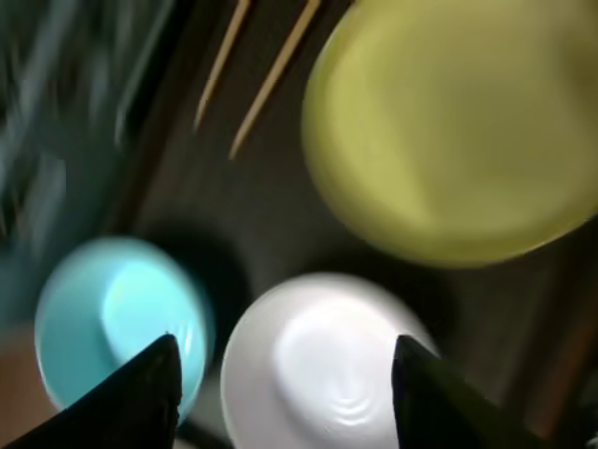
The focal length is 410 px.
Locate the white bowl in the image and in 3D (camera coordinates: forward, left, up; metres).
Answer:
(323, 362), at (0.269, -0.016, -0.091)

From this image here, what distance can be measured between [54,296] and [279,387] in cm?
16.0

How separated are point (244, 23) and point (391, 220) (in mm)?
177

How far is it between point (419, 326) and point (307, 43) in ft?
0.68

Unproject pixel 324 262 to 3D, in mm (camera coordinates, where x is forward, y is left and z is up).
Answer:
(273, -17, -25)

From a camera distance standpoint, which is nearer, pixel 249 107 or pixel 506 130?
pixel 506 130

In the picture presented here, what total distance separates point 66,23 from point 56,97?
0.04 metres

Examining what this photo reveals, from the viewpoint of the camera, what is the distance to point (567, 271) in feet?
0.82

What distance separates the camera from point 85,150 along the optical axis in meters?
0.25

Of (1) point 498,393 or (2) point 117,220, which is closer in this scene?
(1) point 498,393

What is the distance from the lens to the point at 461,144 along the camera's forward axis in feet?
0.86

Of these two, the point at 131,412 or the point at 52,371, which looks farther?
the point at 52,371

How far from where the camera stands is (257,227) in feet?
0.93

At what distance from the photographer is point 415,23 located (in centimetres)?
26.7

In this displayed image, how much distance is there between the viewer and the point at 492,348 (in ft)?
0.83

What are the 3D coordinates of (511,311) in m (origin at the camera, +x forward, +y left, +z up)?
(0.253, -0.130, -0.053)

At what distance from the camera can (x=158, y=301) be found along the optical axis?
28.6 cm

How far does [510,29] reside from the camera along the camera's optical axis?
0.26m
